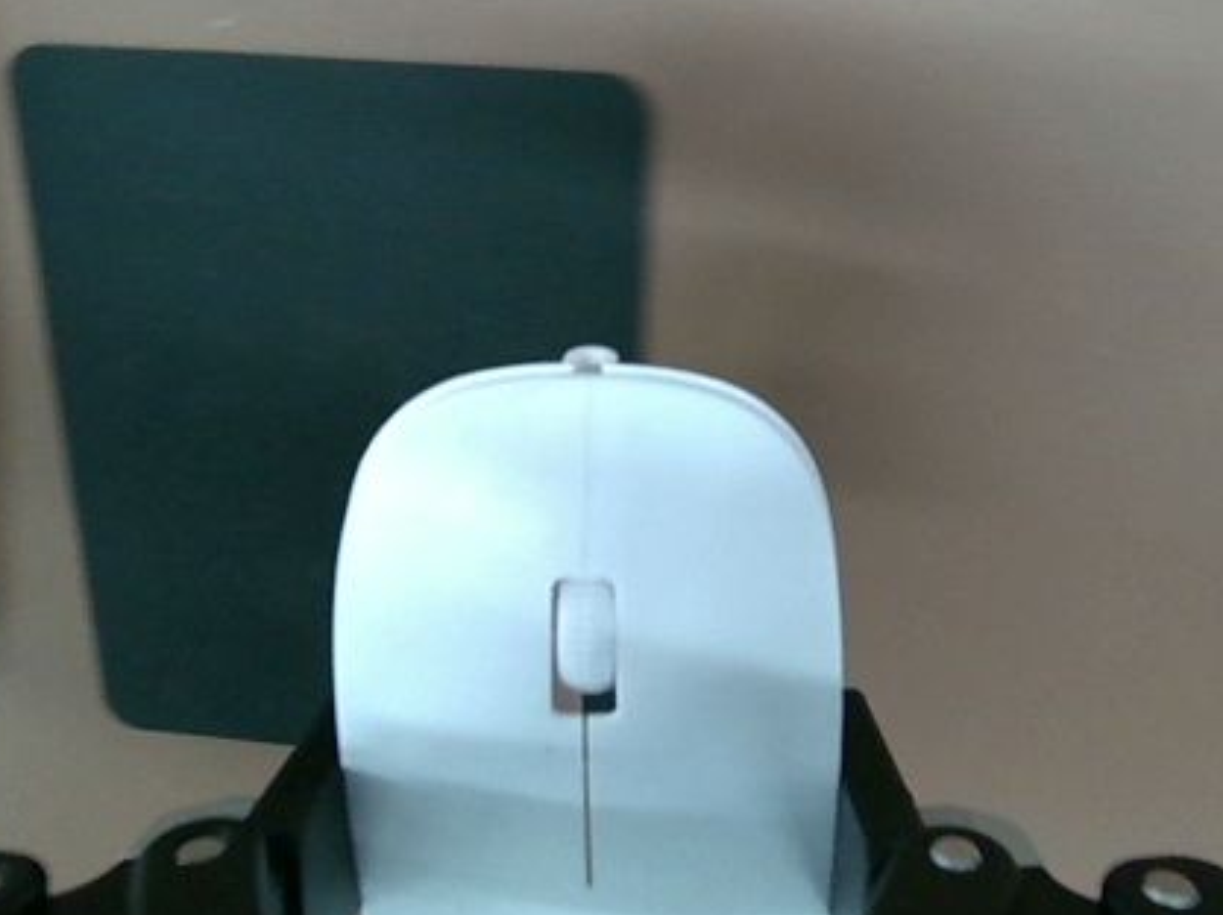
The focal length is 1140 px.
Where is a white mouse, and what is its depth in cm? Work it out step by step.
Position in the image: (593, 675)
Endpoints: (335, 673), (840, 673)
Apparent size = 840 - 335 = 505 px
Physical size ≈ 6.0 cm
Distance = focal length * physical size / apparent size = 1140 * 6.0 / 505 = 13.5 cm
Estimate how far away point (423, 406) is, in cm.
13.1
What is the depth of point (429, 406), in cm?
13.1
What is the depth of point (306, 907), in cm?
12.8
